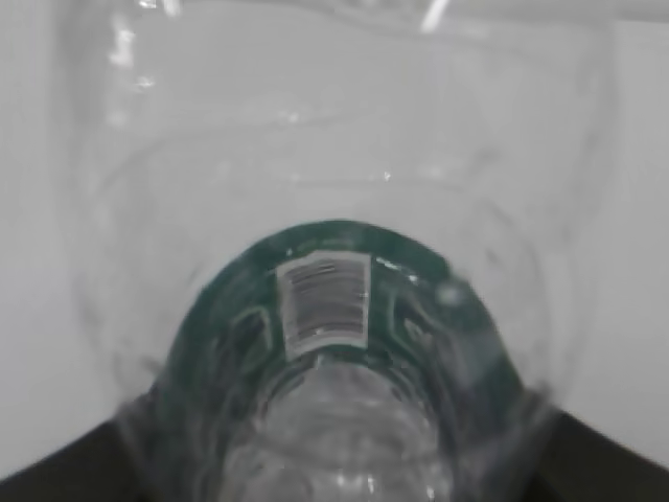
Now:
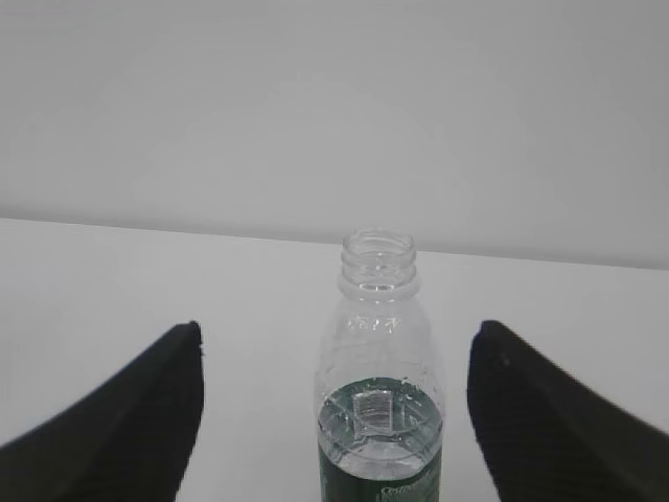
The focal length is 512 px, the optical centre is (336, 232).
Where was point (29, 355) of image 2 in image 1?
out of view
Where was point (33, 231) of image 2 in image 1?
out of view
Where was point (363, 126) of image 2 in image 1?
out of view
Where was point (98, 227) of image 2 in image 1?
out of view
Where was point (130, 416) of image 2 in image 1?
on the gripper
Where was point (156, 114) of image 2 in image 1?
out of view
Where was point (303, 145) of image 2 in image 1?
out of view
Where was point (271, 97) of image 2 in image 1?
out of view
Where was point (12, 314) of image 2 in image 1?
out of view
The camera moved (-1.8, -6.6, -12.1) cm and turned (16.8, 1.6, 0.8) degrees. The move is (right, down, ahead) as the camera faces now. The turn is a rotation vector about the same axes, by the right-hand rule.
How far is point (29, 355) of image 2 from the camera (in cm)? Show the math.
Match in image 1: out of view, so can't triangulate
Depth ≈ 40.2 cm
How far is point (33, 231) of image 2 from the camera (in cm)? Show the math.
Match in image 1: out of view, so can't triangulate
Depth ≈ 59.9 cm
